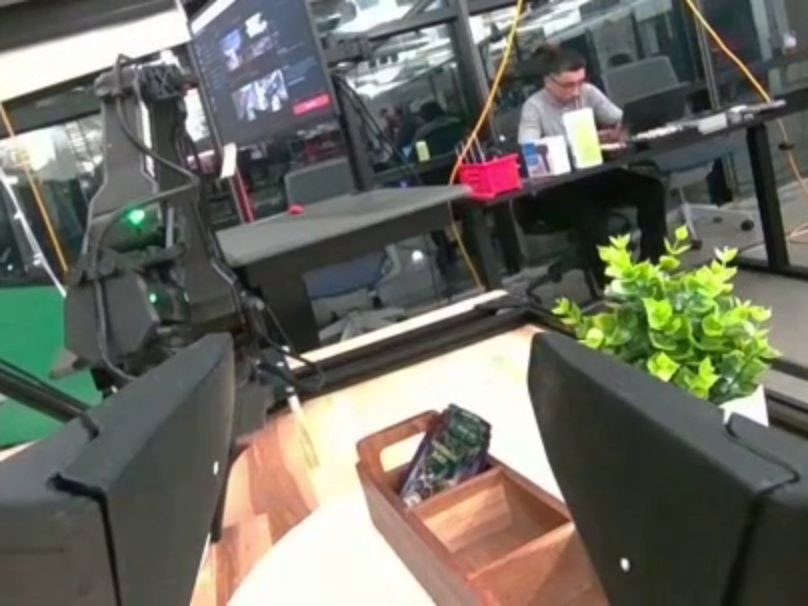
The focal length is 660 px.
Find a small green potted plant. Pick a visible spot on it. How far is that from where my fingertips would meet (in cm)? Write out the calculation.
Where the fingertips would meet: pixel (399, 357), depth: about 10.9 cm
Small green potted plant: pixel (677, 327), depth: about 36.0 cm
Forward = object depth - fingertip depth = 36.0 - 10.9 = 25.1 cm
Right of the fingertips: about 17.9 cm
Down from the fingertips: about 2.6 cm
Straight-line distance = sqrt(forward^2 + right^2 + down^2) = sqrt(25.1^2 + 17.9^2 + 2.6^2) = 30.9 cm
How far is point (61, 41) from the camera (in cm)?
328.4
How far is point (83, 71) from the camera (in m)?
3.32
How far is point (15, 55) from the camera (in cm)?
325.8
